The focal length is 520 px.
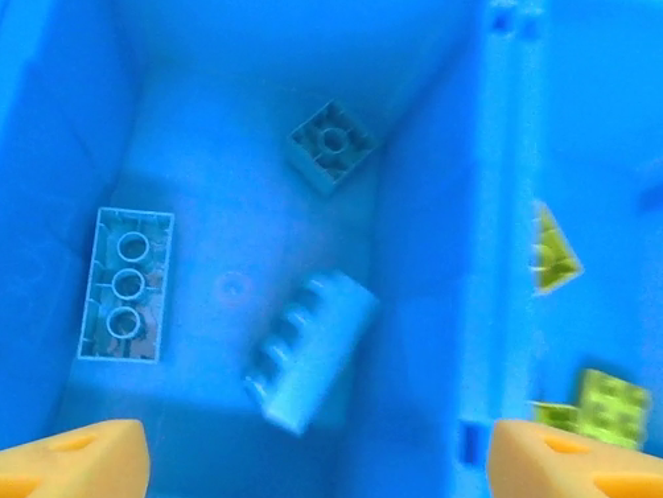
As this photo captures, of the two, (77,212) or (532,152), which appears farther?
(77,212)

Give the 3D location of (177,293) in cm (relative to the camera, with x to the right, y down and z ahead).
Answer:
(-7.1, 2.1, 23.6)

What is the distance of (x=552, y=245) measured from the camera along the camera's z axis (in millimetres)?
258

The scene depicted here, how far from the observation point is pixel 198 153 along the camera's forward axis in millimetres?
254

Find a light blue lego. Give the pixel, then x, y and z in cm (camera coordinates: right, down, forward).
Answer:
[311,349], at (-0.8, 4.1, 21.1)

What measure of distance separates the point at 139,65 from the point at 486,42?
6.24 inches

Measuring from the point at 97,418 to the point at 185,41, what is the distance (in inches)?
6.86

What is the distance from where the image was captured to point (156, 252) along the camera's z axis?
0.220 m

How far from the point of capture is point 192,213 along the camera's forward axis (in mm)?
246

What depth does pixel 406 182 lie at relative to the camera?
0.225 metres

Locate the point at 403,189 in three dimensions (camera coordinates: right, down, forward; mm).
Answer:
(31, -26, 225)

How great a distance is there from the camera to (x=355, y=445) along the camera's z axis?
0.218 metres

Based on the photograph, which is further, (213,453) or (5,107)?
(213,453)

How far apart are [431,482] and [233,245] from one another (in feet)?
0.469

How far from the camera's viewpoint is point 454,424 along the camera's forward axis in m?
0.140

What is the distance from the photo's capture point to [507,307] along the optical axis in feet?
0.490

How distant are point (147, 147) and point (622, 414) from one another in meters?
0.267

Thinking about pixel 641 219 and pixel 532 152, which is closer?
pixel 532 152
